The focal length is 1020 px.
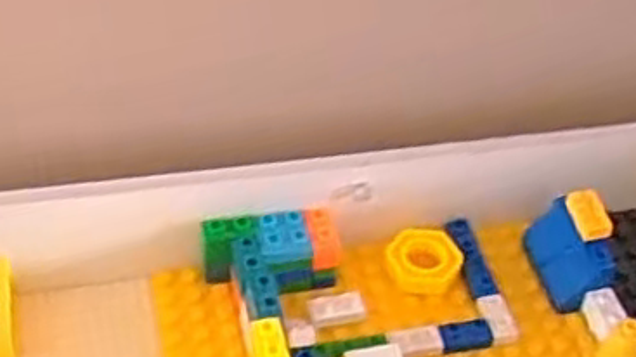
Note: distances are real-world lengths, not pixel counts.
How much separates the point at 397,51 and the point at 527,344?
0.665 meters

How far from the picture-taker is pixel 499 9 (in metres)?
1.221

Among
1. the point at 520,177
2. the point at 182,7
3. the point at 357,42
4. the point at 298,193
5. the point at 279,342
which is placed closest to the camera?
the point at 279,342

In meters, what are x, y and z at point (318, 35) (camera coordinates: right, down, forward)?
(0.000, -0.168, 1.207)

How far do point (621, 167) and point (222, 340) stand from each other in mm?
344

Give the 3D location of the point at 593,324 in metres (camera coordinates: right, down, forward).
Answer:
(0.168, 0.089, 0.616)

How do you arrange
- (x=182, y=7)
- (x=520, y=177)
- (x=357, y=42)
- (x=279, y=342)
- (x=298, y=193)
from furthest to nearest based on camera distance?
(x=357, y=42) → (x=182, y=7) → (x=520, y=177) → (x=298, y=193) → (x=279, y=342)

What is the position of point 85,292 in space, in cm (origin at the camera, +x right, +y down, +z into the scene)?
(-14.2, 6.9, 62.4)

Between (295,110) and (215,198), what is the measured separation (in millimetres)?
611

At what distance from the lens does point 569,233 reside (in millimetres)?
630

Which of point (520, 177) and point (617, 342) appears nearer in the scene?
point (617, 342)

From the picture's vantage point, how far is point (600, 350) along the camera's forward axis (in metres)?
0.591

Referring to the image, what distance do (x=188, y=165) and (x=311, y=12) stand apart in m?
0.229

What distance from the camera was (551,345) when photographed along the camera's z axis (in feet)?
2.012

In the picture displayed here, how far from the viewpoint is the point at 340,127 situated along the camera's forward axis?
4.236 feet

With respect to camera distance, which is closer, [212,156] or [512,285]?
[512,285]

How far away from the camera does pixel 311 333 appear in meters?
0.588

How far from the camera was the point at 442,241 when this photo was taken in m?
0.647

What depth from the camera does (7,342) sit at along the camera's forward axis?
57.0cm

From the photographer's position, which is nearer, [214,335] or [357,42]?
[214,335]

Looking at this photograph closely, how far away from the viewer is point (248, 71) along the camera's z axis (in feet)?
3.808

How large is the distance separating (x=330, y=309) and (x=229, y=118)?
1.959 feet
